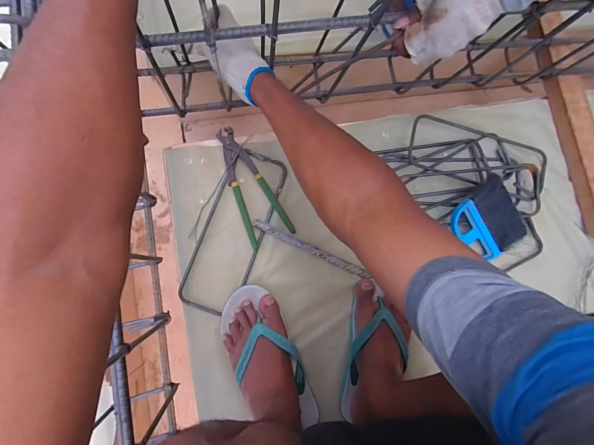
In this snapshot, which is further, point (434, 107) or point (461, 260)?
point (434, 107)

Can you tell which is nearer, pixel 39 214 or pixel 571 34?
pixel 39 214

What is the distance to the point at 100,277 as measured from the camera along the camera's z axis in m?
0.179

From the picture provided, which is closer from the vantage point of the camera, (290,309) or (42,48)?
(42,48)

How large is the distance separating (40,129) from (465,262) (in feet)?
0.902

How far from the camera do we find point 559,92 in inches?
24.65

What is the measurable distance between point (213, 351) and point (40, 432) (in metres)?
0.455

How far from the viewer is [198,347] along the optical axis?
55.2 cm

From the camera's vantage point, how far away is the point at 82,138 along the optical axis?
0.177 m

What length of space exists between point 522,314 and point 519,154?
57.9 centimetres

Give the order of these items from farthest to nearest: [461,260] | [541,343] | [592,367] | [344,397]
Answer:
[344,397], [461,260], [541,343], [592,367]

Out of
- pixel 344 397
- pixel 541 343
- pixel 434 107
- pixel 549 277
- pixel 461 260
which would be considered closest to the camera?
pixel 541 343

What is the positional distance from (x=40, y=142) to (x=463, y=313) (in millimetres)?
264

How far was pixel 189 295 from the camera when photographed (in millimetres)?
561

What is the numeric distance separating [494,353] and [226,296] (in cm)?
45.3

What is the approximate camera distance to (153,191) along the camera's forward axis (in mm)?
794

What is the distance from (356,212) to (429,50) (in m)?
0.239

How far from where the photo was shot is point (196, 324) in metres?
0.558

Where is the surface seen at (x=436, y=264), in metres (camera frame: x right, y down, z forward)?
(0.103, 0.031, 0.238)

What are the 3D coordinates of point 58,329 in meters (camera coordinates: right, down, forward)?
(-0.107, 0.048, 0.144)

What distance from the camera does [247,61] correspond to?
0.455m

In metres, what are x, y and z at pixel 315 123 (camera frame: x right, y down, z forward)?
(0.021, -0.115, 0.373)

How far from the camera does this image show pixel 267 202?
0.592 metres
